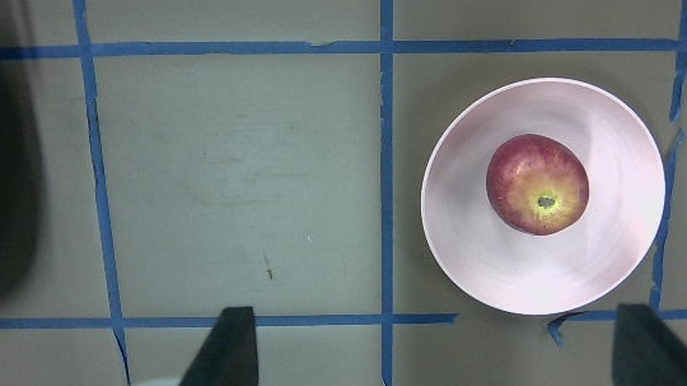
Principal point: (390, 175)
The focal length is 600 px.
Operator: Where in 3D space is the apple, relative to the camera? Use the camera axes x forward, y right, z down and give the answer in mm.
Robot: 424, 104, 6
